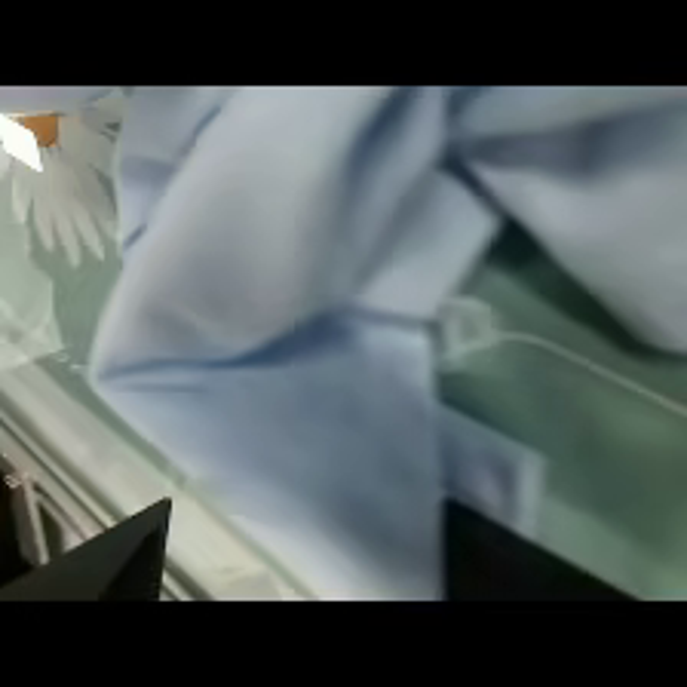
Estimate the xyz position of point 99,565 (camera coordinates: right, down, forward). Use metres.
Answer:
(-0.042, 0.039, 0.147)

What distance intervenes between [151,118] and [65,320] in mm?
146

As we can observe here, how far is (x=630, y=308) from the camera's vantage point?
127mm

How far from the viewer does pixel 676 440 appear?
13.1cm

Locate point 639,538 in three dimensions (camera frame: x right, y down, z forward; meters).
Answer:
(0.070, 0.032, 0.146)

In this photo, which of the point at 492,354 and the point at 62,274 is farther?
the point at 62,274

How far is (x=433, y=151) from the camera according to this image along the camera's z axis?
145mm

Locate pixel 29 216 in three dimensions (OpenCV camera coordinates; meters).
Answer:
(-0.117, -0.072, 0.307)

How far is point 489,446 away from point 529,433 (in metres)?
0.013

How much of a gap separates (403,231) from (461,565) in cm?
8.4

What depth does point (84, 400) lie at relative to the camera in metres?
0.350

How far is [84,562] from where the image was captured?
148 mm

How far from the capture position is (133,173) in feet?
0.736

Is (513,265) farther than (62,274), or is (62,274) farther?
(62,274)

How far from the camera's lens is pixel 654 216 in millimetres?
118

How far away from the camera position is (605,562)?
0.508ft

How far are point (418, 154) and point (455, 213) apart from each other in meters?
0.015

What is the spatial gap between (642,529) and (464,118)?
90 mm

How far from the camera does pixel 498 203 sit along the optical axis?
5.47 inches

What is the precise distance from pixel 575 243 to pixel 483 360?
0.036 meters

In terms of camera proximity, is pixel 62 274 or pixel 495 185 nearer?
pixel 495 185
